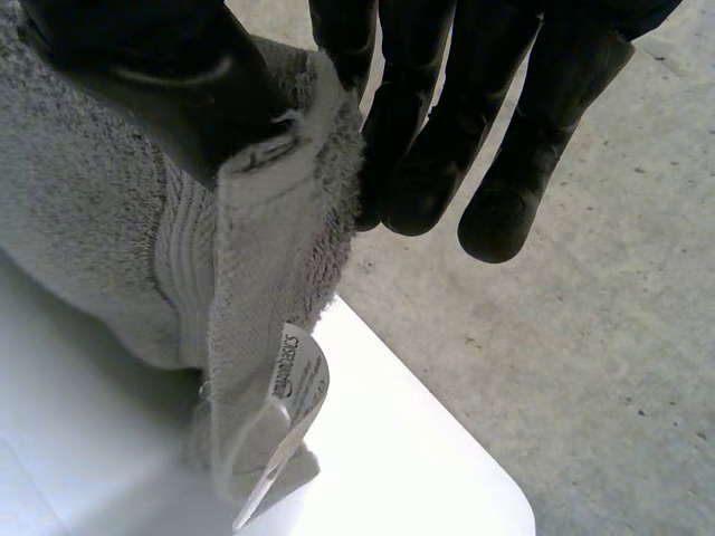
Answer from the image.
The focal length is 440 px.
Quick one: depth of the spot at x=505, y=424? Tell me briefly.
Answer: 67.8 cm from the camera.
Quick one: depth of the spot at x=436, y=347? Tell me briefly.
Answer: 70.9 cm from the camera.
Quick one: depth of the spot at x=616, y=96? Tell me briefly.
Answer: 59.9 cm from the camera.
